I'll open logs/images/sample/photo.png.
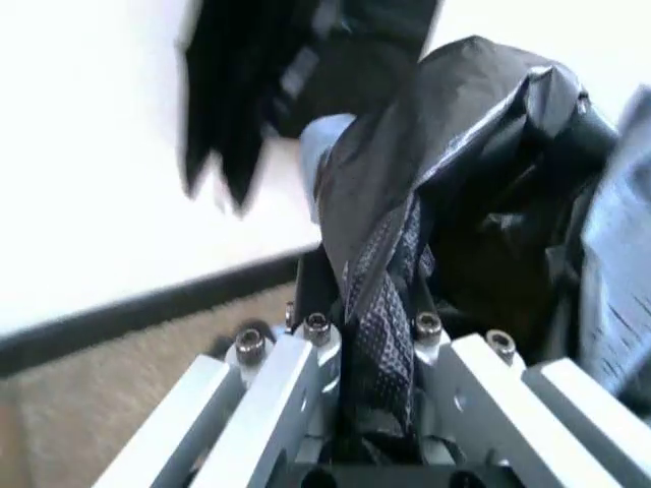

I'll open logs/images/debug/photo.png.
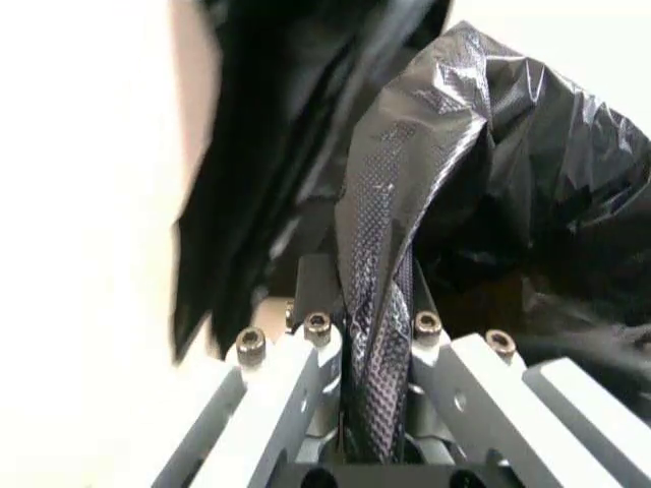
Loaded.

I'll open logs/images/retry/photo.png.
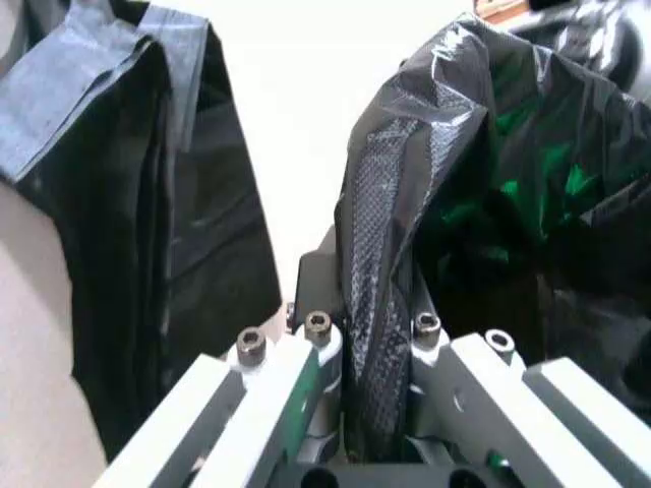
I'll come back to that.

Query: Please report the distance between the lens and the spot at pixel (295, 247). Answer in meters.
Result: 0.604 m
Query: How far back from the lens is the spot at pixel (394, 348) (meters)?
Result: 0.087 m
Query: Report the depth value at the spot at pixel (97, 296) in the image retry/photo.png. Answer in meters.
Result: 0.281 m
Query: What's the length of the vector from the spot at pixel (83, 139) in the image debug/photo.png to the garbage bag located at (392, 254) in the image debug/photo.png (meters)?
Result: 0.290 m
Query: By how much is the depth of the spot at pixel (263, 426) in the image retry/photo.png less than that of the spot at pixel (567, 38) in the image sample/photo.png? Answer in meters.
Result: 0.495 m
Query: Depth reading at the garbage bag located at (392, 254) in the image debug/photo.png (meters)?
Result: 0.094 m
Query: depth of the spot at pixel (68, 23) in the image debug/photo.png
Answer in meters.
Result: 0.245 m
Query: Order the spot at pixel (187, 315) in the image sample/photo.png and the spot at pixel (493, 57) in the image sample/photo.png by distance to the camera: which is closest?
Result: the spot at pixel (493, 57) in the image sample/photo.png
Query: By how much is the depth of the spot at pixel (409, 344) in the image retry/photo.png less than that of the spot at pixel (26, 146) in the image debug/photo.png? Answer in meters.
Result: 0.166 m
